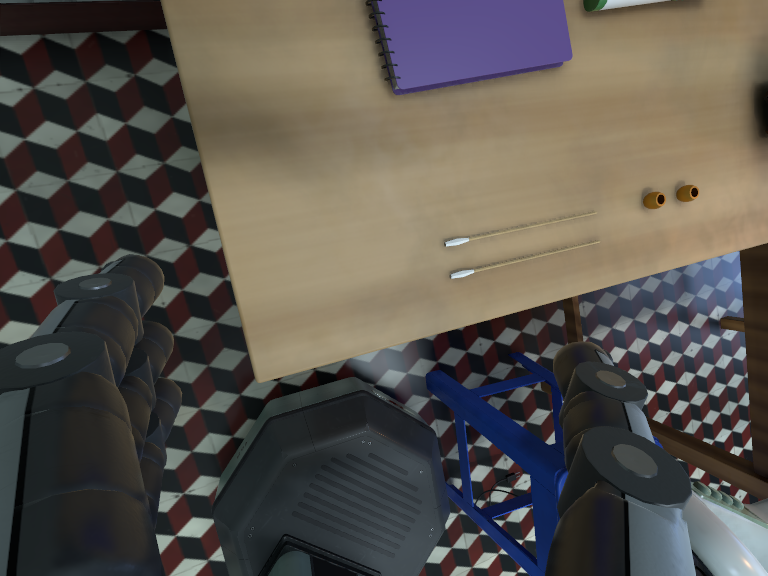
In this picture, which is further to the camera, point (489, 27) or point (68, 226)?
point (68, 226)

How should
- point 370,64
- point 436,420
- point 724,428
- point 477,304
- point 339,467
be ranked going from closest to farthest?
point 370,64, point 477,304, point 339,467, point 436,420, point 724,428

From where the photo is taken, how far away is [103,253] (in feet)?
2.883

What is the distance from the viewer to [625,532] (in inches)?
2.61

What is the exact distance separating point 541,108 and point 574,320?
87.6 centimetres

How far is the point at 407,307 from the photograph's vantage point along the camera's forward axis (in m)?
0.286

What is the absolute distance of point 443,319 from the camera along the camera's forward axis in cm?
29.5

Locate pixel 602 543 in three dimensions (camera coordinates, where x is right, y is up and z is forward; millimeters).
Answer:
(38, -44, 65)

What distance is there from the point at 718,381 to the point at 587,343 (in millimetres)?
1862

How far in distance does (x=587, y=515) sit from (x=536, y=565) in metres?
0.914

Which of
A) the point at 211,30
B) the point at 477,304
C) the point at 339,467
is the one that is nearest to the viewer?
the point at 211,30

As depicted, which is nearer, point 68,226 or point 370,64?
point 370,64

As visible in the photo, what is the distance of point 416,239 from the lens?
0.932 ft

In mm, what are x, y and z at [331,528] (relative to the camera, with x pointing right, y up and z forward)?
(-113, -517, 815)

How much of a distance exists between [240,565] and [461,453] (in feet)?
1.833

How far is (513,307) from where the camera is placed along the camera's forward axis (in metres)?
0.312

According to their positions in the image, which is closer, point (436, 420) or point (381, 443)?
point (381, 443)

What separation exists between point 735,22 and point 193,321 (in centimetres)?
104.9

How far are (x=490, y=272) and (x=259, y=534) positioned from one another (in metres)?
0.776

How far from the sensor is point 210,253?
0.942 metres

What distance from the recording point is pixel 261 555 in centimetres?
77.8

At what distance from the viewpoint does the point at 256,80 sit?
245 mm

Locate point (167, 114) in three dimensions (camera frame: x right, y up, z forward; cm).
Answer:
(-51.0, 40.9, 89.3)
